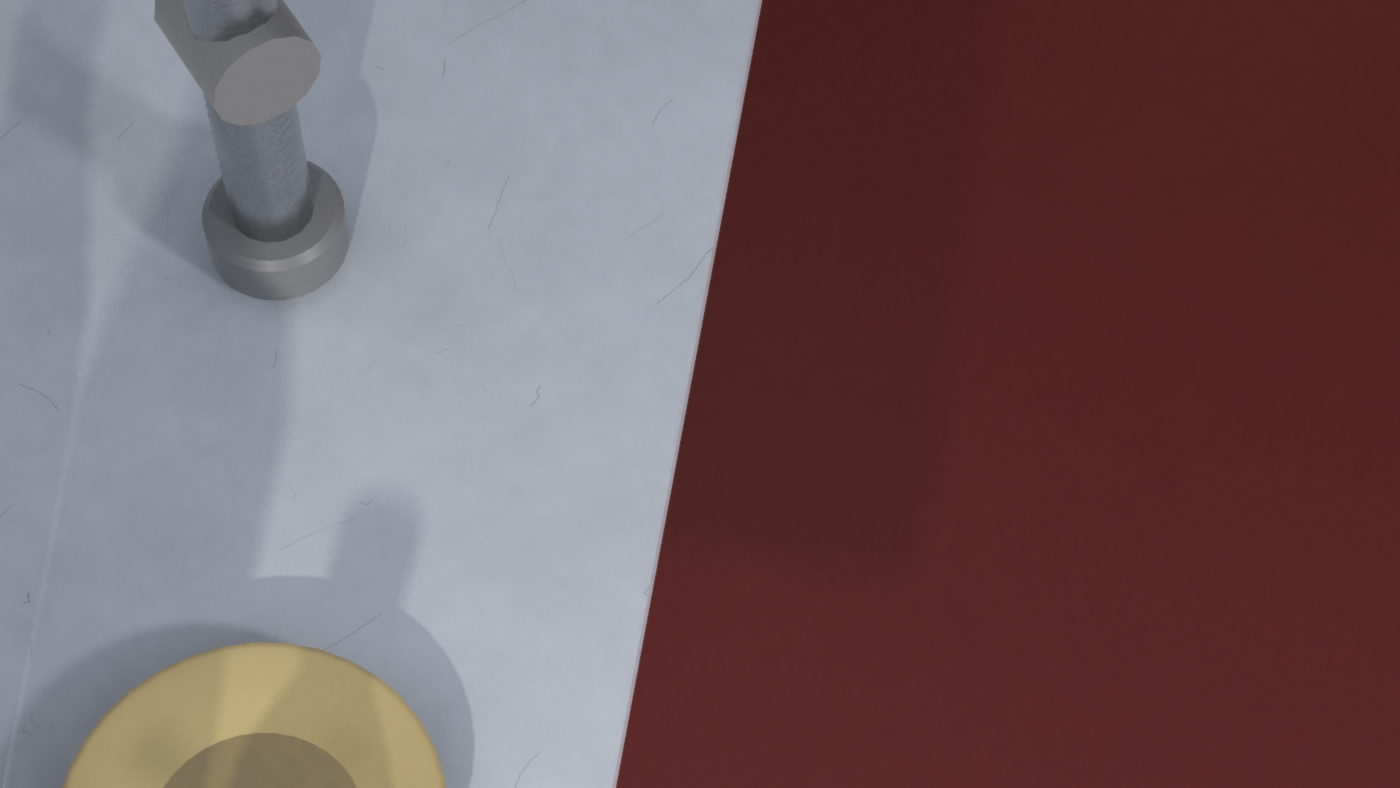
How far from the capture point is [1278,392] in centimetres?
223.2

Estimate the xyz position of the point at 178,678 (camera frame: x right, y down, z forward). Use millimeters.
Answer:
(-243, 133, 1156)

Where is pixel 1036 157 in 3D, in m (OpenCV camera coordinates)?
(0.320, -0.225, 2.356)

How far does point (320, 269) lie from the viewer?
127.3 cm

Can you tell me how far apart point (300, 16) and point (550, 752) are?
0.461m

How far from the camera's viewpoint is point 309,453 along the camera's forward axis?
124.0cm

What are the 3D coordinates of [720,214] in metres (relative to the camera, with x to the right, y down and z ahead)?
(0.011, -0.097, 1.336)

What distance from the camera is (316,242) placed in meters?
1.262

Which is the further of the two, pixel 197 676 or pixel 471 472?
pixel 471 472

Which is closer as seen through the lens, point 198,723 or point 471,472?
point 198,723

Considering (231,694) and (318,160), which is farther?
(318,160)

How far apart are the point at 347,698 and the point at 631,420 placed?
207mm

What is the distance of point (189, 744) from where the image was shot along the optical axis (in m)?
1.153

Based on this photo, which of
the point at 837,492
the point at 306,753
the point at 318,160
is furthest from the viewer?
the point at 837,492

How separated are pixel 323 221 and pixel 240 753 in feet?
0.922

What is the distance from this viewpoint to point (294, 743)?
45.56 inches

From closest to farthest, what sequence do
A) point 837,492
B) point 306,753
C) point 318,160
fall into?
1. point 306,753
2. point 318,160
3. point 837,492

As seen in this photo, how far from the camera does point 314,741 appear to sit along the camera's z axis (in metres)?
1.158

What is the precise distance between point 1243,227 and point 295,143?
1.317 metres

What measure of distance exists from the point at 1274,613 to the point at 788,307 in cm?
50.9

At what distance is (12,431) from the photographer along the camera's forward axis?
4.071 feet

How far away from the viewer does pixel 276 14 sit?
3.710ft

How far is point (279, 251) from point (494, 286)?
0.371ft
